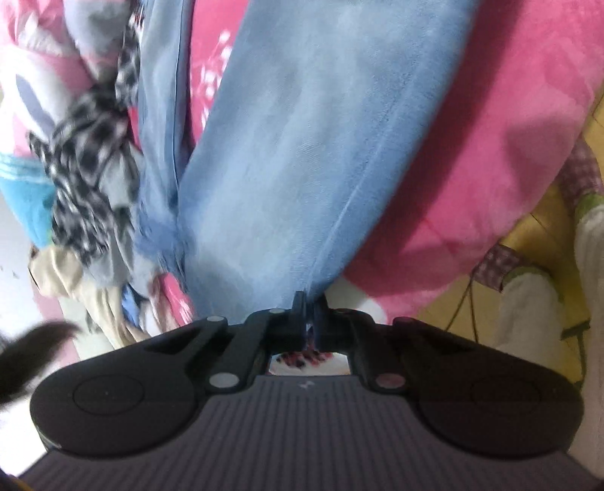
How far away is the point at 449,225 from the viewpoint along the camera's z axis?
15.3 cm

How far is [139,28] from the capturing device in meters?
0.319

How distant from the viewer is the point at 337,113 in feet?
0.475

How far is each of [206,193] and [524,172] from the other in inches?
10.68

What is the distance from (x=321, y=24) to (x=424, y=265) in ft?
0.535

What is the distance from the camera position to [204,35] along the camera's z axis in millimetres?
225

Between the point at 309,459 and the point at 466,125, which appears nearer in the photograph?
the point at 309,459

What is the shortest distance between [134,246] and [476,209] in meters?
0.536

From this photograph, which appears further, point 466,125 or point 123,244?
point 123,244

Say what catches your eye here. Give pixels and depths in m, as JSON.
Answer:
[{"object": "blanket", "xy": [491, 151], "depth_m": 0.118}, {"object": "plaid shirt", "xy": [86, 151], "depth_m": 0.394}]

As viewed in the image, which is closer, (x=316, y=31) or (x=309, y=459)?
(x=309, y=459)

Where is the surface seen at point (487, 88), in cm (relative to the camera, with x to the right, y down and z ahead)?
(9.0, -7.6, 10.4)

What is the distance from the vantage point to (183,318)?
0.579 meters

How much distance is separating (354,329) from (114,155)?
0.549m

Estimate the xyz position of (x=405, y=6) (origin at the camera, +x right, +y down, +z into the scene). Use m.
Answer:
(0.045, -0.108, 0.091)

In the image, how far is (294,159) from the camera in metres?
0.171

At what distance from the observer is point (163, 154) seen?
31.7 centimetres

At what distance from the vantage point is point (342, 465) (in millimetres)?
36
